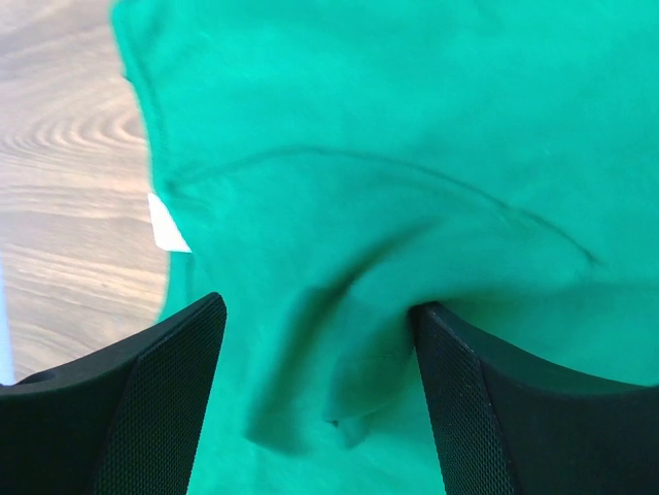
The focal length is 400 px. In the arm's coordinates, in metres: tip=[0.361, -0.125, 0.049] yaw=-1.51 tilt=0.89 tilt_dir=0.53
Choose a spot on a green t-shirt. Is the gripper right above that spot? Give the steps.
Green t-shirt: pixel (367, 159)
Going straight down, the gripper lands at: (354, 282)
Error right in the picture ~ 0.008 m
Error up in the picture ~ 0.052 m
Picture right, in the arm's axes = (cos(yaw), sin(yaw)) = (cos(-1.51), sin(-1.51)) = (0.061, -0.998)
Picture up, in the arm's axes = (-sin(yaw), cos(yaw)) = (0.998, 0.061)
Move = error right * picture right + error up * picture up = 0.008 * (0.061, -0.998) + 0.052 * (0.998, 0.061) = (0.052, -0.005) m
Target = tip + move = (0.361, -0.125) + (0.052, -0.005) = (0.413, -0.130) m
Distance to move = sqrt(0.052**2 + (-0.005)**2) = 0.052 m
Lined up (within 0.02 m)? 0.052 >= 0.02, so no
